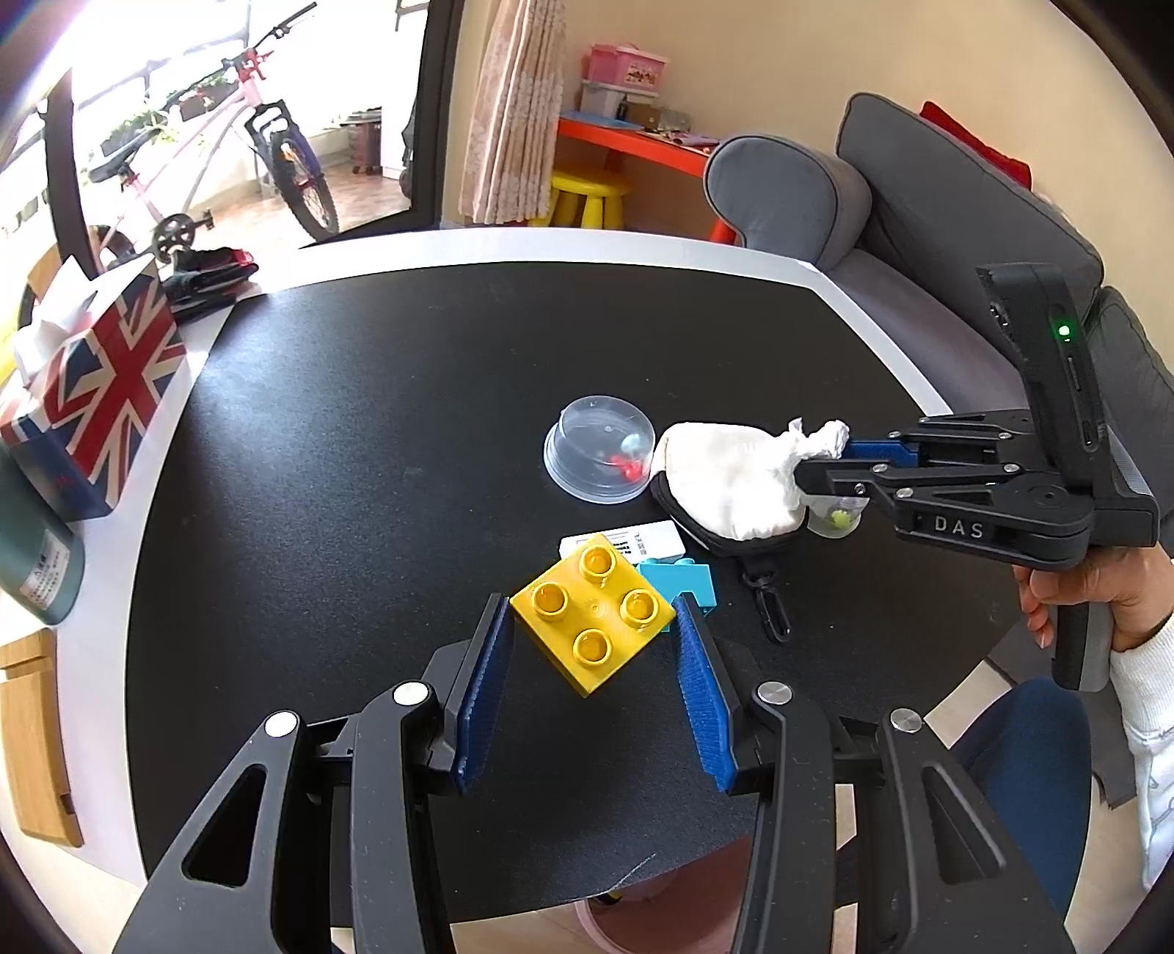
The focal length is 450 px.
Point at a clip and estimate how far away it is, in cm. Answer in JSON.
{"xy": [764, 580], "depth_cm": 20.9}
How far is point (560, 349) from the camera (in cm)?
29.8
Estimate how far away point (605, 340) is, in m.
0.31
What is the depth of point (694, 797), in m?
0.15
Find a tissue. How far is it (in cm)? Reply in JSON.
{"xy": [819, 437], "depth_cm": 21.2}
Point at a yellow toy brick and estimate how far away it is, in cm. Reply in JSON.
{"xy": [593, 613], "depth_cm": 10.8}
